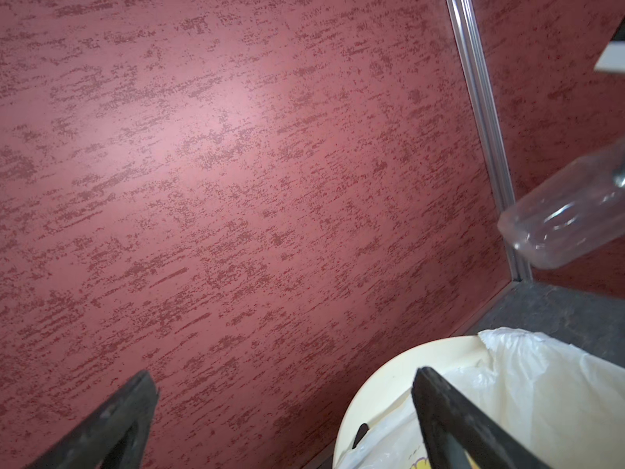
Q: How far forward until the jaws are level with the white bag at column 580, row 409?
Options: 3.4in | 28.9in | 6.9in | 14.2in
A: 3.4in
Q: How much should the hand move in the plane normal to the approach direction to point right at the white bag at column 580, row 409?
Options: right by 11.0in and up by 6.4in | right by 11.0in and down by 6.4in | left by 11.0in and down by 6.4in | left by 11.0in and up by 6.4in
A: right by 11.0in and down by 6.4in
